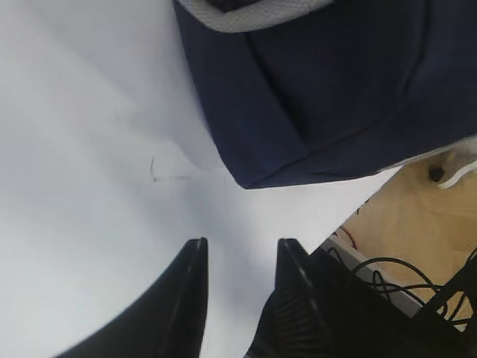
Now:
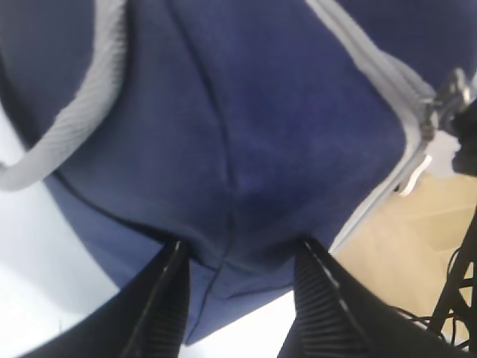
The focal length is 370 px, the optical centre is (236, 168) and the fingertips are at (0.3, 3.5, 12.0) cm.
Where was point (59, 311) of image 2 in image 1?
[151, 145]
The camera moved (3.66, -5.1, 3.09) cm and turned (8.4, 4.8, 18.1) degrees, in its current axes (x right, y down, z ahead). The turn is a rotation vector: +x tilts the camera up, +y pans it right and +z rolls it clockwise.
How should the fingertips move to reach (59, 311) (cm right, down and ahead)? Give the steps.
Same point in image 1: (151, 145)
Lens distortion: small
Corrected for the turn = (151, 145) rotated by (-8.4, -4.8, -18.1) degrees = (123, 232)
Parallax in y = 232 - 311 = -79 px
Pixels from centre = 232 - 168 = 64 px
Depth = (focal length × move down - pixels from centre × move ahead) / parallax = (370 × (-5.1) - 64 × 3.09) / (-79) = (-1887 - 197.76) / (-79) = -2084.76 / (-79) = 26.4 cm
Right of the camera ≈ -12.5 cm
Down from the camera ≈ 10.1 cm
From the fingertips = (right, down, depth) - fingertips = (-12.5, 10.1, 26.4) - (0.3, 3.5, 12.0) = (-12.8, 6.6, 14.4) cm
Is that point where the fingertips would close? no
